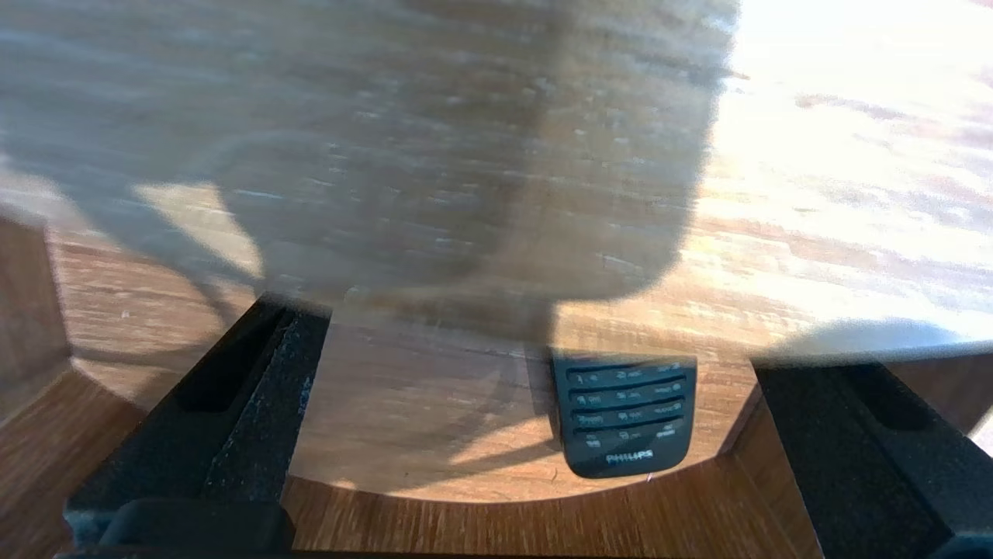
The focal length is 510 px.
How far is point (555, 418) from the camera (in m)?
0.20
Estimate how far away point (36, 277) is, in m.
0.16
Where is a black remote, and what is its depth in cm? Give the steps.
Pixel: (625, 394)
Edges: (558, 414), (692, 419)
Span in the image = √((692 − 558)² + (419 − 414)²) = 134 px
Physical span ≈ 4.7 cm
Distance = focal length × physical span ÷ span in the image = 510 × 4.7 ÷ 134 = 17.9 cm
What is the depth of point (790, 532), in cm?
17.1
